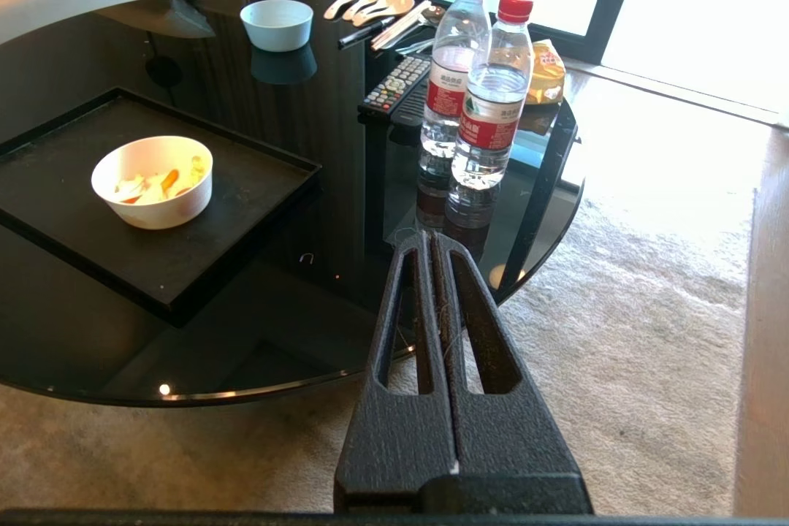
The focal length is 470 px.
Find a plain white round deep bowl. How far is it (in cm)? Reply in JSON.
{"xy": [159, 154], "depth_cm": 53.6}
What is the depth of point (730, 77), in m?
1.72
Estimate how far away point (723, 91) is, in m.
1.66
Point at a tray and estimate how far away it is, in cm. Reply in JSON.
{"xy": [23, 181], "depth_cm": 53.9}
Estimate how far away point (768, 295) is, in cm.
108.1
